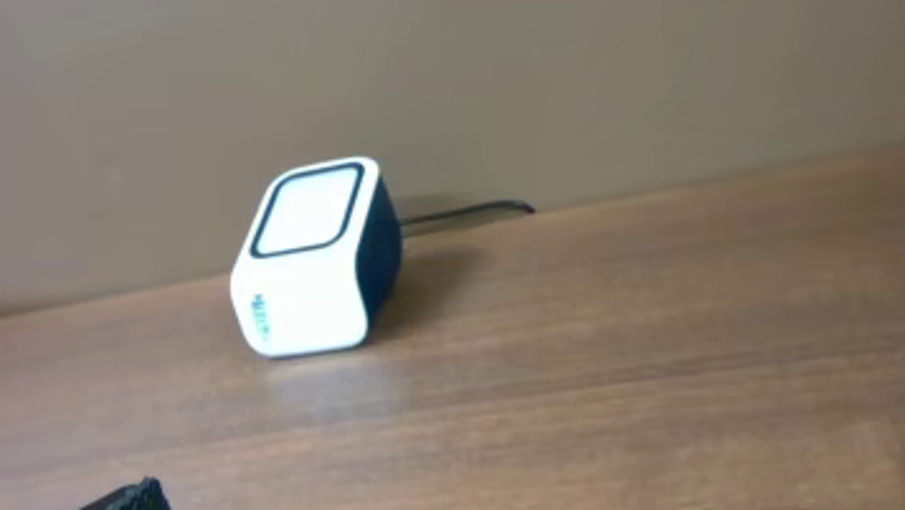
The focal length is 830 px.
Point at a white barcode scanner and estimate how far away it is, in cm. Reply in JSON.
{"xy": [318, 257], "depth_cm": 51.3}
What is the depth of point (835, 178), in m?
0.569
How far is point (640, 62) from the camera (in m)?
0.588
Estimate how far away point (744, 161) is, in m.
0.617
